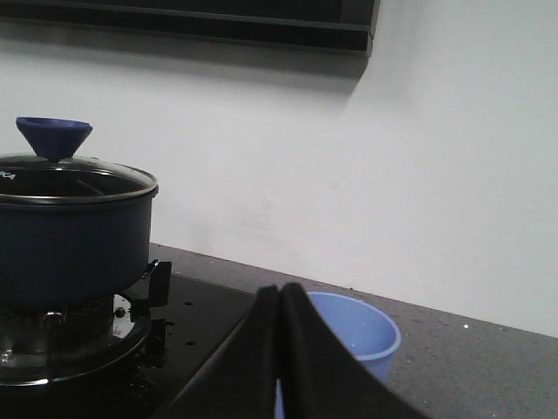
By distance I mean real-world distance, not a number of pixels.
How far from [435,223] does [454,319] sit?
12.1cm

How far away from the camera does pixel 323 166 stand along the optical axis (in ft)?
1.904

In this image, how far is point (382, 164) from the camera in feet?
1.831

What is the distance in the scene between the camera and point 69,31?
0.657 meters

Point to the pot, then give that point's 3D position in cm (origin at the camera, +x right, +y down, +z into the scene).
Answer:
(71,236), at (-15.4, 2.7, 31.3)

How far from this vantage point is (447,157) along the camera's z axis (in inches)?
21.05

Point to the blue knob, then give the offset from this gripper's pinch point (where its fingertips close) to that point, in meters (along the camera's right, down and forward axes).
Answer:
(55, 139), offset (-0.191, -0.083, 0.244)

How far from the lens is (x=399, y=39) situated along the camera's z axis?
1.729 feet

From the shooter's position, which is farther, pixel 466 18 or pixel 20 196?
pixel 466 18

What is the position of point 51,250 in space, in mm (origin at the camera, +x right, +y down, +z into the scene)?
(-166, 36, 309)

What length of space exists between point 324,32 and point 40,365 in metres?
0.422

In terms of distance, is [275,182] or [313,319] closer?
[313,319]

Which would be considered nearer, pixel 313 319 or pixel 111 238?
pixel 313 319

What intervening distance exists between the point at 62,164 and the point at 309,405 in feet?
1.216

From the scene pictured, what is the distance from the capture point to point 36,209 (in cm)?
29.8

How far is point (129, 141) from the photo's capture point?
66.0 cm

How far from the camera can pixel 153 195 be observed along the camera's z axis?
38.8 cm

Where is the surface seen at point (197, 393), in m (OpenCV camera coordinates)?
(-0.013, 0.030, 0.066)

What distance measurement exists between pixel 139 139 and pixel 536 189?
54.5 centimetres

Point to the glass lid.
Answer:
(74, 179)
